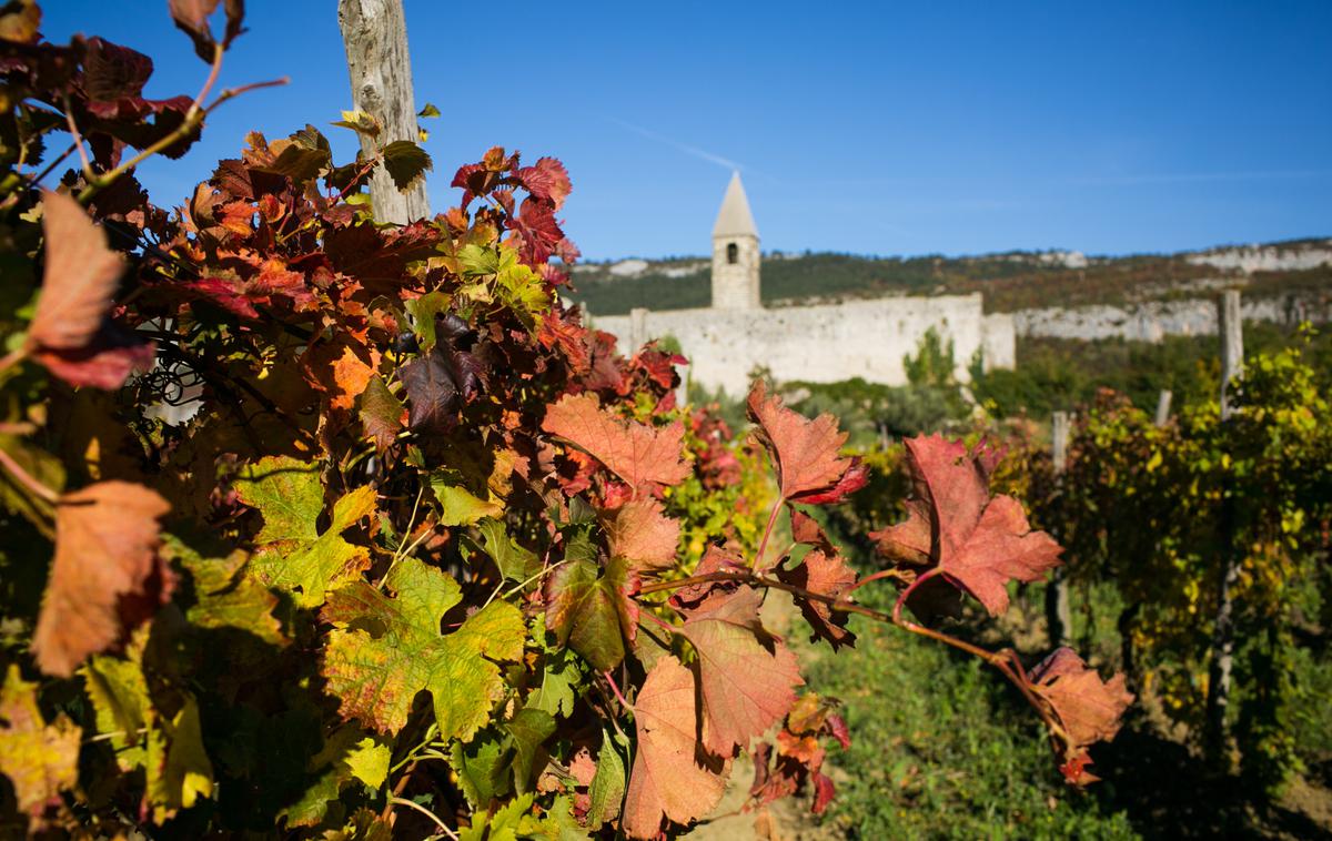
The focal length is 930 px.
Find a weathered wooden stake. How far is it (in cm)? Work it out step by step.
Position in the image: (1227, 538)
Edges: (1219, 761), (1231, 291)
Span in pixels = √((1231 − 1219)² + (761 − 291)²) = 470 px
Physical span ≈ 177.8 cm
Depth = focal length × physical span / span in pixels = 930 × 177.8 / 470 = 351.8 cm
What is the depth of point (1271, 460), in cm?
338.5
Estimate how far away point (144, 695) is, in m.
0.663
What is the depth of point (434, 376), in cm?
86.8
